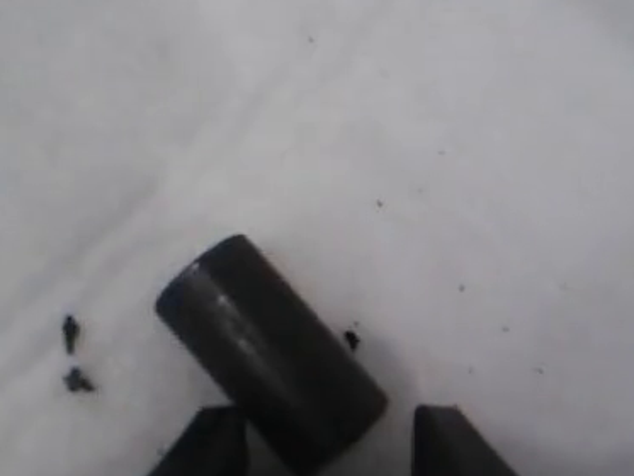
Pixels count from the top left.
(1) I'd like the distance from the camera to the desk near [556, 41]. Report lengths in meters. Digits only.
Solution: 0.15
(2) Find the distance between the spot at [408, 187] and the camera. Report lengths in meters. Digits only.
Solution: 0.14
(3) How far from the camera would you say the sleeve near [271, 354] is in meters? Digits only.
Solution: 0.12
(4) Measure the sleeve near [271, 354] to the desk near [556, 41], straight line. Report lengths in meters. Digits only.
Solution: 0.08
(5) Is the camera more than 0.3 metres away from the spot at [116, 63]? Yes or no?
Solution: No.
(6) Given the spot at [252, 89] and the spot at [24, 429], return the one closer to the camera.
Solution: spot at [24, 429]
